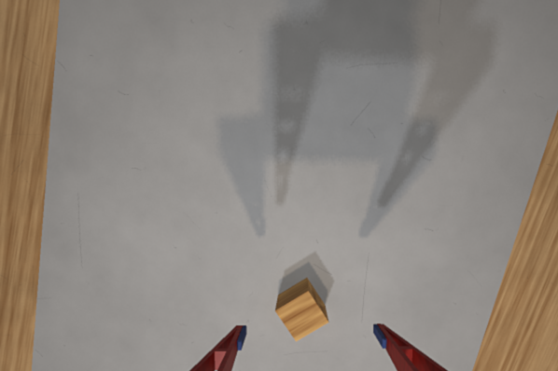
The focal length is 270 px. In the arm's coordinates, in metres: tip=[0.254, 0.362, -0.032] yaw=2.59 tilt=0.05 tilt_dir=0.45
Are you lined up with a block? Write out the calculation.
Block: at (301, 309)
Going straight down, the gripper lands at: (307, 292)
Gap right in the image ≈ -0.004 m
Gap up in the image ≈ -0.013 m
Image right, in the arm's axes = (cos(yaw), sin(yaw)) = (cos(2.59), sin(2.59)) = (-0.852, 0.524)
Image up, in the arm's axes = (-sin(yaw), cos(yaw)) = (-0.524, -0.852)
Move = gap right × image right + gap up × image up = -0.004 × (-0.852, 0.524) + (-0.013) × (-0.524, -0.852) = (0.010, 0.009) m
Goal = tip + move = (0.254, 0.362) + (0.010, 0.009) = (0.264, 0.371) m
Length of the move = √(0.010² + 0.009²) = 0.013 m
Lined up (within 0.02 m)? 0.013 < 0.02, so yes
